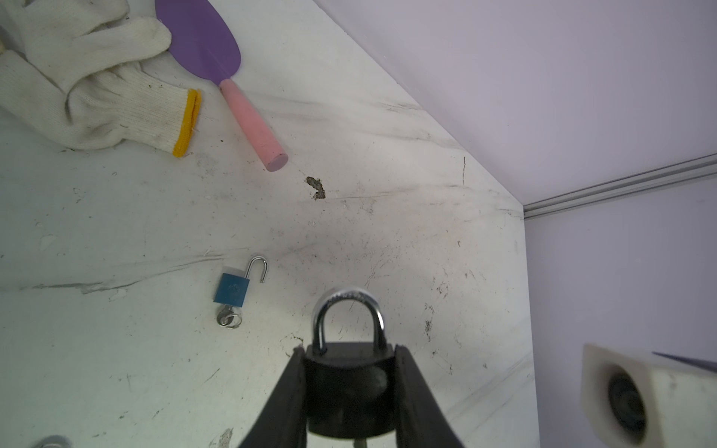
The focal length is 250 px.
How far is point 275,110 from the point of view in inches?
12.12

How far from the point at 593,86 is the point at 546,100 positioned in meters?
0.064

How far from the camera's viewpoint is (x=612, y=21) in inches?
13.86

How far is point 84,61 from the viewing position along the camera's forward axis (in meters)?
0.198

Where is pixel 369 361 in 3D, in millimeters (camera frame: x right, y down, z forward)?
(6, 43, 83)

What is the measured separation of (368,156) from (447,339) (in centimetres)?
29.4

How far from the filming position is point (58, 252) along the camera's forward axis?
18.0 cm

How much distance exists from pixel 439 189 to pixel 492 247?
0.621ft

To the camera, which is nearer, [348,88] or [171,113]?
[171,113]

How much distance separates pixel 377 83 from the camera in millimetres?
436

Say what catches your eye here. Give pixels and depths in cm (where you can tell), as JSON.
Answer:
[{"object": "closed silver shackle", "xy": [348, 306]}, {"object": "black padlock", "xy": [347, 387], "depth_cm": 8.0}, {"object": "purple trowel", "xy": [205, 39], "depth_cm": 26.8}, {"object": "blue padlock", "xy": [231, 288], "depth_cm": 22.8}]

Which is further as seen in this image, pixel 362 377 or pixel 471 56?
pixel 471 56

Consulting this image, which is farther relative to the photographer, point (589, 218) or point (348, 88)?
point (589, 218)

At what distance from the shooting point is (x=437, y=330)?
388mm

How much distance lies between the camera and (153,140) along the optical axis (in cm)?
22.0

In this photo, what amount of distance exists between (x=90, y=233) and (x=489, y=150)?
66.9 centimetres

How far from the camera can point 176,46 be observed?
0.817 ft

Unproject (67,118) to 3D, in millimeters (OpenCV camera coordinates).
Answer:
(-212, -71, 187)
